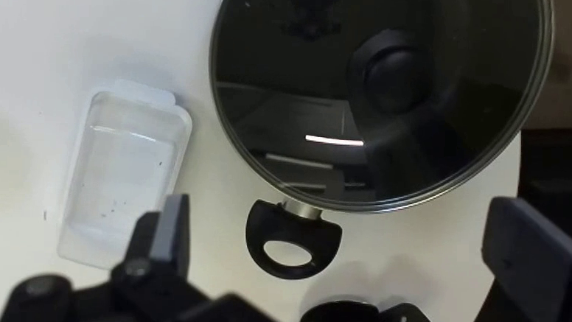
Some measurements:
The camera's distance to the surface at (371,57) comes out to 382 millimetres.
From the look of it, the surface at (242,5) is 416 millimetres from the camera.
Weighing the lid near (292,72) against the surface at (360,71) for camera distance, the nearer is the surface at (360,71).
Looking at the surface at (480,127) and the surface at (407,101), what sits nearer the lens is the surface at (407,101).
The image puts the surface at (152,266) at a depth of 114 millimetres.
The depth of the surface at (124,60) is 492 millimetres.
